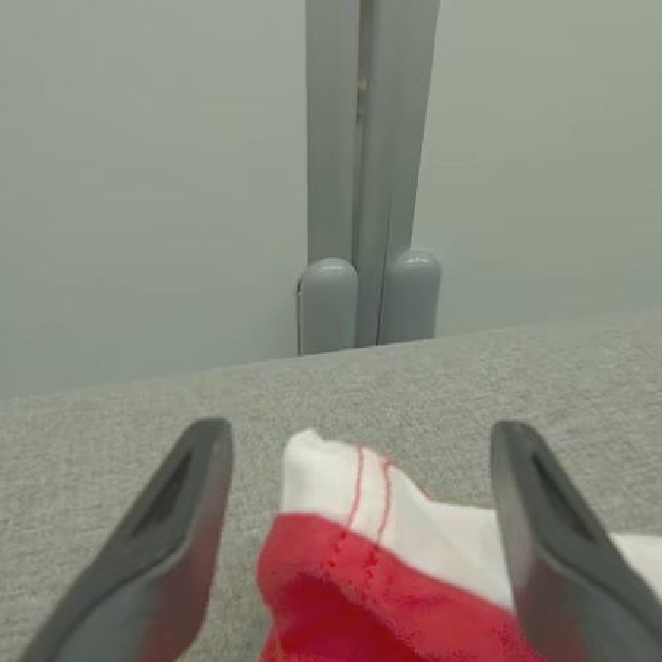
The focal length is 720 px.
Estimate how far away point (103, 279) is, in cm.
44.6
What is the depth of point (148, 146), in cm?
40.3
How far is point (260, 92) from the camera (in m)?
0.40
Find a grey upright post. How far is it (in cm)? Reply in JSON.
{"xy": [380, 122], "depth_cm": 43.5}
